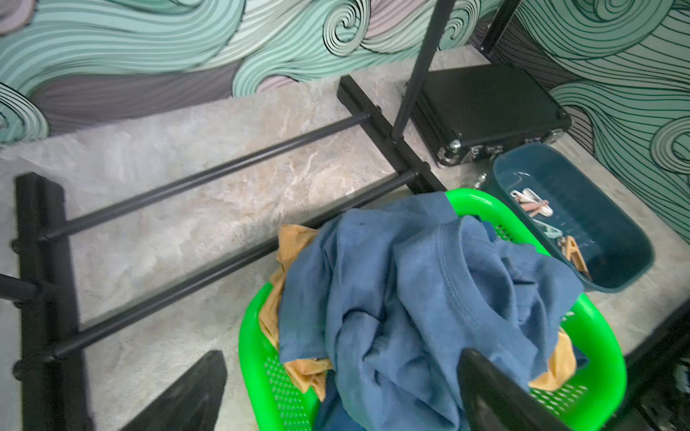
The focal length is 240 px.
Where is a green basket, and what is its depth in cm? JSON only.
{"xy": [588, 398], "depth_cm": 25.2}
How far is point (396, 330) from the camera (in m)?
0.21
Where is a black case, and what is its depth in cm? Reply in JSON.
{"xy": [482, 110], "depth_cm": 48.7}
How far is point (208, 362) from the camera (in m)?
0.08
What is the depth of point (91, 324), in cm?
31.9
